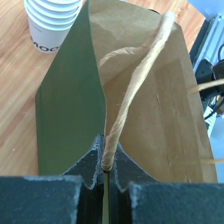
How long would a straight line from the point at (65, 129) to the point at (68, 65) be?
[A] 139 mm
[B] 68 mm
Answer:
B
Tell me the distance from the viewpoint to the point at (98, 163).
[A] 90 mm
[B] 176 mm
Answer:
A
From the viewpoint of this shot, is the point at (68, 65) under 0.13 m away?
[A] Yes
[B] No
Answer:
B
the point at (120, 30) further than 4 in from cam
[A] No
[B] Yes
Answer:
B
